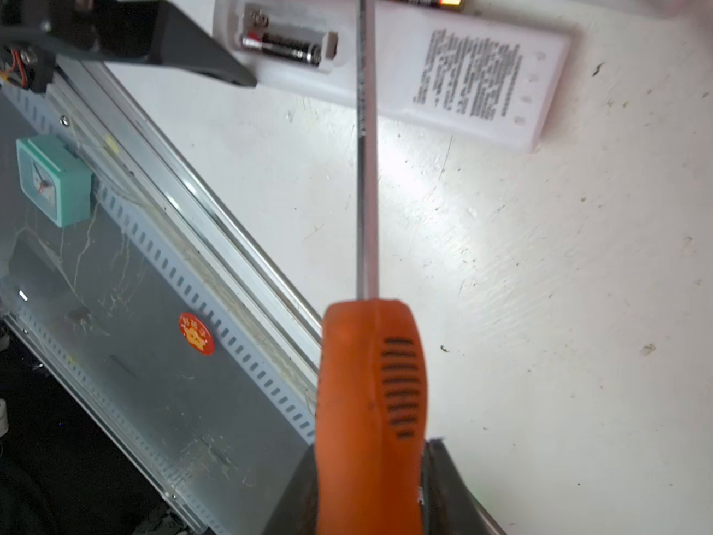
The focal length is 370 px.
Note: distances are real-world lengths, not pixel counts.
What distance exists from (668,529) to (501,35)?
12.46 inches

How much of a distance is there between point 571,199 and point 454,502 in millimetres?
174

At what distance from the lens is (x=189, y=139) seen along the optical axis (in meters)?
0.297

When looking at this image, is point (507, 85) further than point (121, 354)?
No

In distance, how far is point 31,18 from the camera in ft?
0.365

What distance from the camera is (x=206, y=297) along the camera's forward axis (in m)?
0.369

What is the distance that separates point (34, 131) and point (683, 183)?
53.6 cm

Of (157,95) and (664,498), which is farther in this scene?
(157,95)

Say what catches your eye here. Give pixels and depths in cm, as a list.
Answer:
- orange screwdriver [370, 380]: 6.2 cm

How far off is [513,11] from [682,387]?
0.702ft

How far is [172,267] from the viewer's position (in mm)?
374

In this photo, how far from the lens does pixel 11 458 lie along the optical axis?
0.746m

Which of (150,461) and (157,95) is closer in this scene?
(157,95)

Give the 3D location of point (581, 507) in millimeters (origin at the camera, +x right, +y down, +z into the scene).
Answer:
(169, 168, 272)

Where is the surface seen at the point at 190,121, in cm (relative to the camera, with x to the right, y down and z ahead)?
(-12.7, -10.6, 28.8)

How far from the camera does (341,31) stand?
178 mm

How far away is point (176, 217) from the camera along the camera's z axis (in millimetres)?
345

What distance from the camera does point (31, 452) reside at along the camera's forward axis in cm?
76.5
